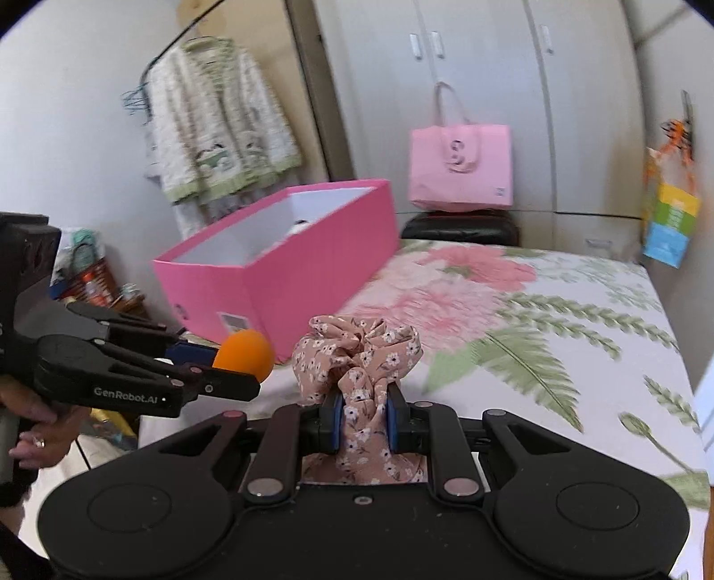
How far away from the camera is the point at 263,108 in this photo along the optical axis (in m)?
1.053

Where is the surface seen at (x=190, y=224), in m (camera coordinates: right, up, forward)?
(-0.607, 0.325, 1.034)

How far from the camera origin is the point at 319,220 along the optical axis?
331mm

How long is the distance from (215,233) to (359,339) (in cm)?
38.5

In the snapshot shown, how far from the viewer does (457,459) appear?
2.58 inches

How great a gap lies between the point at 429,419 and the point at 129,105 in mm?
1640

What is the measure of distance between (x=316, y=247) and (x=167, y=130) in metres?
0.943

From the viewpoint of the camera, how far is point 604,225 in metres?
0.884

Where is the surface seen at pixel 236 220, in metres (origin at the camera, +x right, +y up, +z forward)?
(-0.191, 0.145, 0.467)

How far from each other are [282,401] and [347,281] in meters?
0.172

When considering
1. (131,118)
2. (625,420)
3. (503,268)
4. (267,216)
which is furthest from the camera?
(131,118)

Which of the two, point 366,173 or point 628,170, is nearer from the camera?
point 628,170

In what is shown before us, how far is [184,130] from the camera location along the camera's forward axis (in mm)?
867

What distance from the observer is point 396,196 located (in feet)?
3.729

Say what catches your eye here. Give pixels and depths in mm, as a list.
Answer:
- scrunchie (357, 353): 140 mm

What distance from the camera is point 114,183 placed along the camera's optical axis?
3.782ft

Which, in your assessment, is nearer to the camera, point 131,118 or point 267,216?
point 267,216

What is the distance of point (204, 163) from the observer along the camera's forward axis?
0.955 meters
